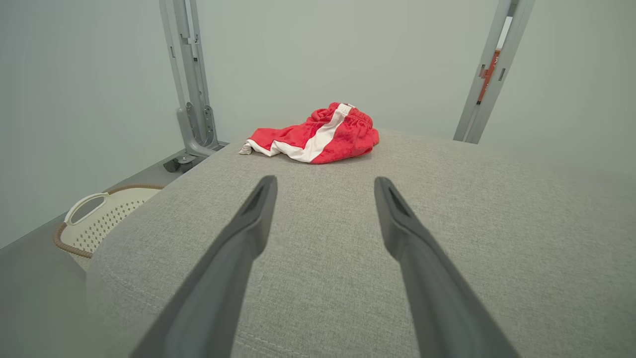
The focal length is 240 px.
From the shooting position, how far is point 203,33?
3.025ft

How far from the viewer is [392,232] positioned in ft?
0.27

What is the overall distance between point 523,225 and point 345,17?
0.74 meters

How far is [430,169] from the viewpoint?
0.38 m

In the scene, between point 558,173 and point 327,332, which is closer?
point 327,332

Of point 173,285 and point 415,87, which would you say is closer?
point 173,285

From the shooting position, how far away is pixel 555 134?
27.80 inches

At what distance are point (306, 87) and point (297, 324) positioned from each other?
82.0cm

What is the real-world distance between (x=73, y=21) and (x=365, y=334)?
932mm

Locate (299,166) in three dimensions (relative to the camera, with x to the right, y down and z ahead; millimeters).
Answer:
(-28, -5, 378)

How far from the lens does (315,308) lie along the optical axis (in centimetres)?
21.1

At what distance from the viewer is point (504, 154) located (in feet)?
1.48

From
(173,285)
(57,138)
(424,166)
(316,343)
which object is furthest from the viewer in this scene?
(57,138)

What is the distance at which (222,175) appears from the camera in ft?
1.18

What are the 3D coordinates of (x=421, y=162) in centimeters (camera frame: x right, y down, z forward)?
(17.1, -1.3, 40.0)

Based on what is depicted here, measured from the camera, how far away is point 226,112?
1.06 metres

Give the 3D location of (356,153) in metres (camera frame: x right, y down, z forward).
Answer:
(0.062, -0.026, 0.389)

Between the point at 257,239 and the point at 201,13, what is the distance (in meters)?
1.09

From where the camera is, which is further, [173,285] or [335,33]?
[335,33]

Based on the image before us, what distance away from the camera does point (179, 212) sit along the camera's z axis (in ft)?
0.97

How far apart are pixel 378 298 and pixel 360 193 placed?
137mm

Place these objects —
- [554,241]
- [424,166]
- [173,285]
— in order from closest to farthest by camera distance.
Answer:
[173,285] < [554,241] < [424,166]

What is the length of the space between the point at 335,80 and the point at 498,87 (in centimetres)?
50.3
